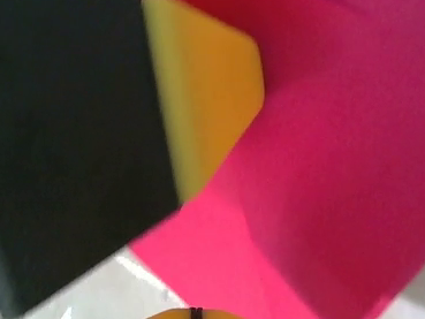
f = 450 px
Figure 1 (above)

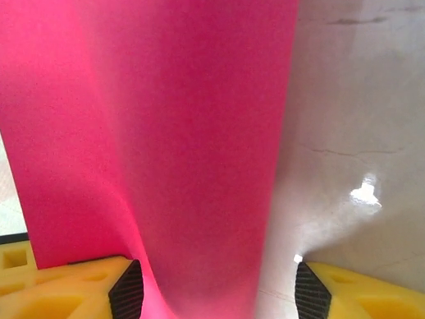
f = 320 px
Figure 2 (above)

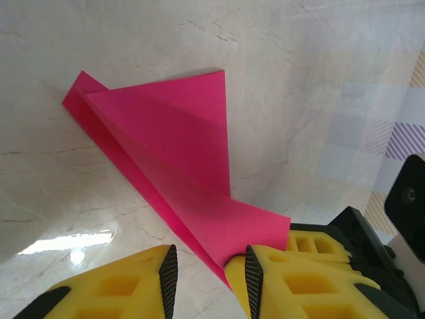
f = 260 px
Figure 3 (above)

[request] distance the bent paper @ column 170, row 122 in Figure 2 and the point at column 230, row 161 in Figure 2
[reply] 0.017 m
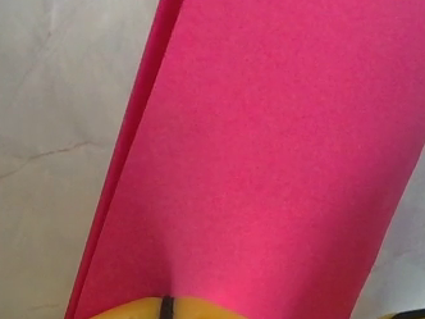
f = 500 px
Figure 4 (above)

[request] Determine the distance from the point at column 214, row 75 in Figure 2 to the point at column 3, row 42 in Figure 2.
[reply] 0.051 m
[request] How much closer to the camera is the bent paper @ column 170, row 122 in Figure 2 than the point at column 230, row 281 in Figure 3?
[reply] 0.065 m
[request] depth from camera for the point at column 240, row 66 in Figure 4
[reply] 0.079 m
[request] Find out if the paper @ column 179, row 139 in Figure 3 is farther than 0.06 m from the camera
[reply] yes
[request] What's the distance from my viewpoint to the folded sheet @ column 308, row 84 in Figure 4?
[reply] 0.092 m
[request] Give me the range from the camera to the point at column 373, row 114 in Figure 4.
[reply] 0.110 m
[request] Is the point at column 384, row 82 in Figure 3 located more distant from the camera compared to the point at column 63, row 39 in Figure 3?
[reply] yes
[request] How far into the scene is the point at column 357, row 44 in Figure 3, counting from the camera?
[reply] 0.271 m
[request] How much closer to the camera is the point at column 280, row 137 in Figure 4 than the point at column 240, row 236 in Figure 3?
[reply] 0.034 m
